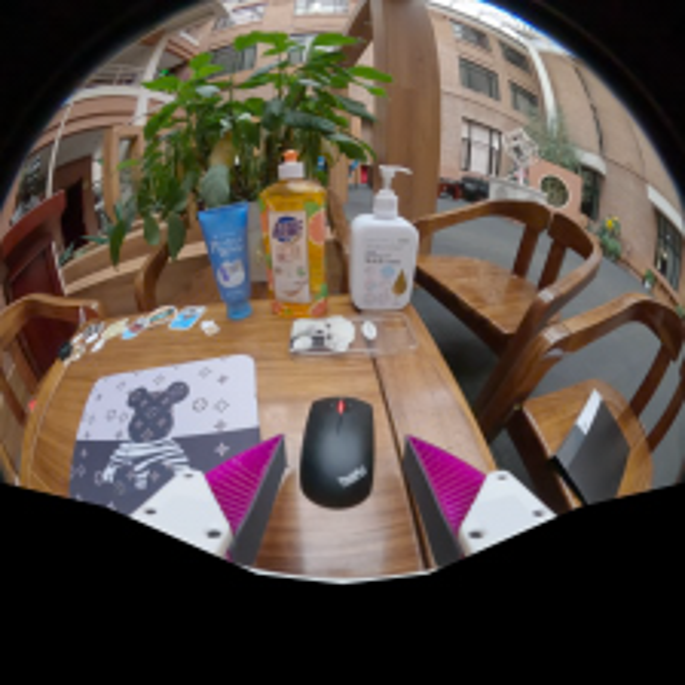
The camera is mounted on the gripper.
| nearer to lens (pixel (475,448) / pixel (444,392)) | pixel (475,448) |
| more distant of pixel (316,233) / pixel (185,484) | pixel (316,233) |
| pixel (157,350) distance to camera | 31 cm |
| distance from pixel (444,392) to pixel (423,133) | 140 cm |
| measured depth of pixel (359,441) | 19 cm |
| pixel (423,133) camera distance | 101 cm |
